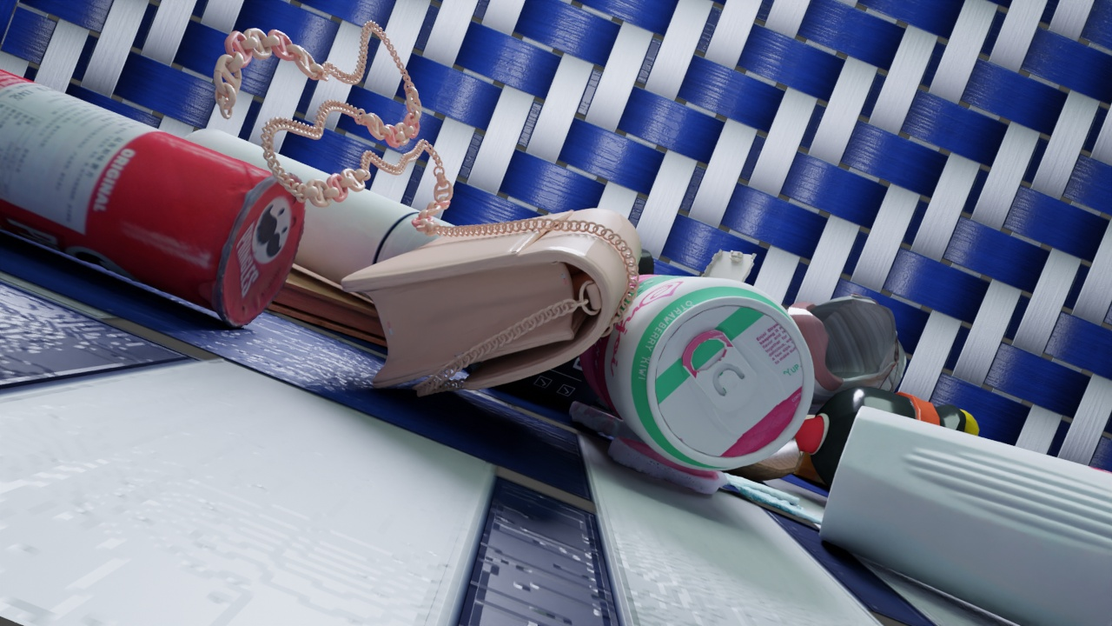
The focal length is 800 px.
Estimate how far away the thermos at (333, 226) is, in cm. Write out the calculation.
Edge pixels: (185, 138), (434, 239)
Actual size parallel to the image plane ≈ 18.1 cm
Size in the image = √((434 − 185)² + (239 − 138)²) = 269 px
Depth = focal length × actual size / size in the image = 800 × 18.1 / 269 = 53.8 cm
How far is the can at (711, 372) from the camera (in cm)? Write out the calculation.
Edge pixels: (581, 367), (813, 367)
Actual size parallel to the image plane ≈ 12.3 cm
Size in the image = 813 − 581 = 232 px
Depth = focal length × actual size / size in the image = 800 × 12.3 / 232 = 42.4 cm
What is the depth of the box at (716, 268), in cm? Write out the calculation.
Edge pixels: (755, 255), (606, 407)
Actual size parallel to the image plane ≈ 17.9 cm
Size in the image = √((755 − 606)² + (407 − 255)²) = 213 px
Depth = focal length × actual size / size in the image = 800 × 17.9 / 213 = 67.2 cm
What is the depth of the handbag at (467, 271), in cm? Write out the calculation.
Edge pixels: (271, 29), (476, 390)
Actual size parallel to the image plane ≈ 19.2 cm
Size in the image = √((476 − 271)² + (390 − 29)²) = 415 px
Depth = focal length × actual size / size in the image = 800 × 19.2 / 415 = 37.0 cm
